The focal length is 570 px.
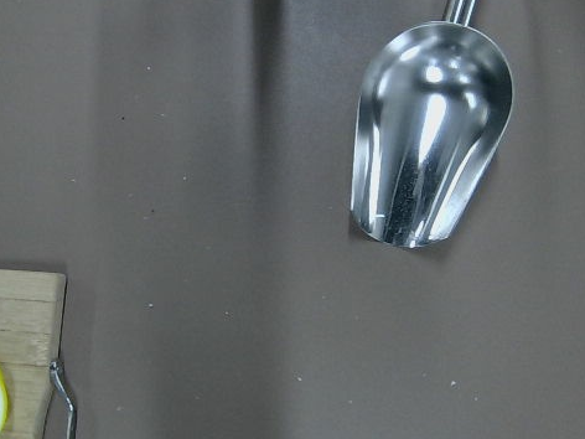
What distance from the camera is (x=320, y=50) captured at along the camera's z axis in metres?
0.434

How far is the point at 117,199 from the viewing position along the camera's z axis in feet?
1.385

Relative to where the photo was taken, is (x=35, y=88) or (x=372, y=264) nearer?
(x=372, y=264)

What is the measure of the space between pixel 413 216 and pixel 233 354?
15.7 cm

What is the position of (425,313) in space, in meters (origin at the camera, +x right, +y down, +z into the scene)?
(0.092, 0.065, 0.403)

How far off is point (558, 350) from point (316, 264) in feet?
0.560

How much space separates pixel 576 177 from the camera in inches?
16.28

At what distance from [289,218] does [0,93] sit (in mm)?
249

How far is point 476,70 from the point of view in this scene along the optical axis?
38.9cm

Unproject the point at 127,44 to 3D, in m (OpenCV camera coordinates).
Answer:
(-0.129, -0.137, 0.440)

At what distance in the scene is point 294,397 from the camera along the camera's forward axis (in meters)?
0.397

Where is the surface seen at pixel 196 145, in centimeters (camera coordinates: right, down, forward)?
(-7.2, -5.5, 42.6)

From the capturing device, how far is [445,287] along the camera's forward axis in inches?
15.96

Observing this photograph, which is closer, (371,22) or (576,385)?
(576,385)

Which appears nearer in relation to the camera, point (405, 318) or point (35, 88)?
point (405, 318)

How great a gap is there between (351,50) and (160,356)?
0.870 feet

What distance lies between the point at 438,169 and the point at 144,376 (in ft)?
0.820

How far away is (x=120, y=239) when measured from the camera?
41.7 cm

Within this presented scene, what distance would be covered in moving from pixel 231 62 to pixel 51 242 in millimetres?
192

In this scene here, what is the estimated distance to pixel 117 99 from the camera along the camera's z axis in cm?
43.4

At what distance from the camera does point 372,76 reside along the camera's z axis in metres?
0.390
